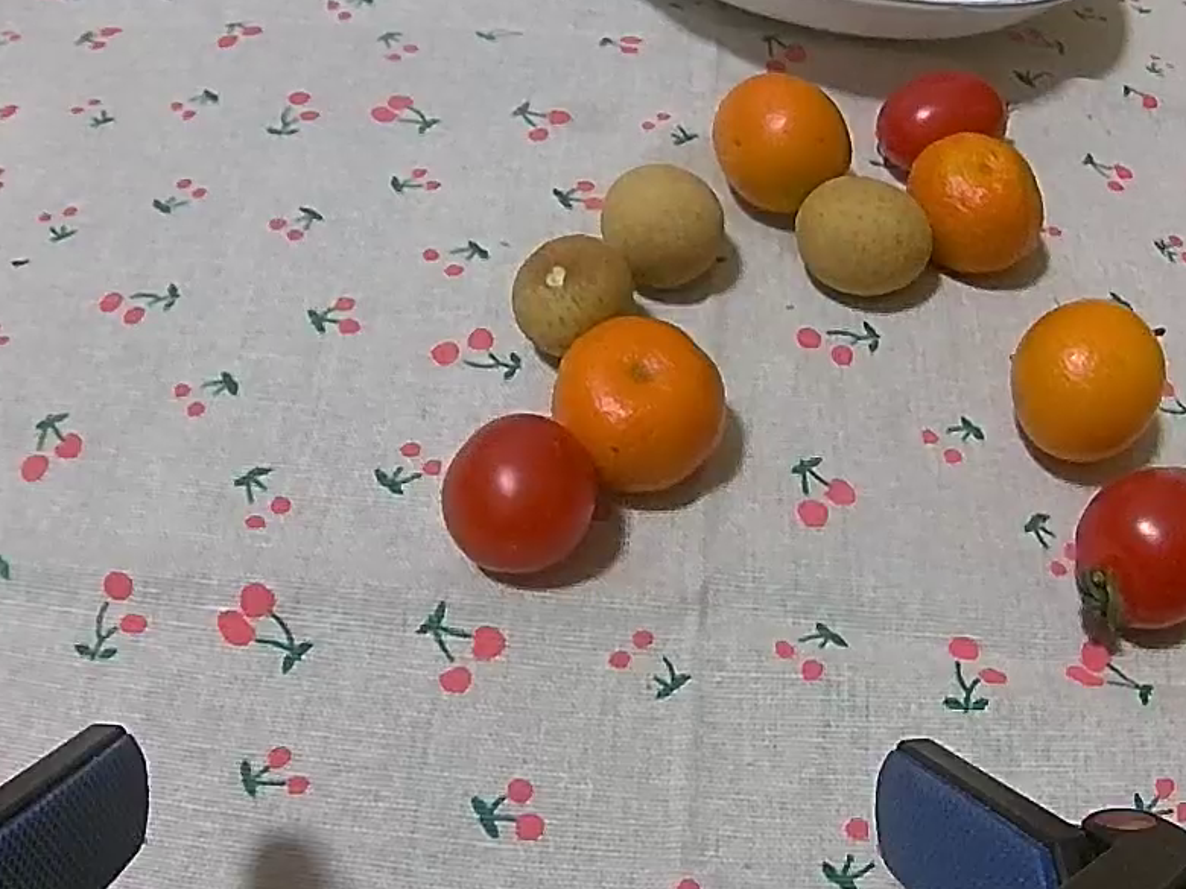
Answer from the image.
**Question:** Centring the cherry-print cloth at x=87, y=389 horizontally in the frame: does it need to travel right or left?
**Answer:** right

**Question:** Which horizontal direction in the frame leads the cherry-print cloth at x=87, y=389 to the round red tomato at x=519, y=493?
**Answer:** right

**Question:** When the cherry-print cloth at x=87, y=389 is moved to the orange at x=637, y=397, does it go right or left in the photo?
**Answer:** right

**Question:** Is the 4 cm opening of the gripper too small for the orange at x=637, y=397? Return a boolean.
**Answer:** false

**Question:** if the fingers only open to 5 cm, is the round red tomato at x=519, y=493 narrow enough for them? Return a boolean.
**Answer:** true

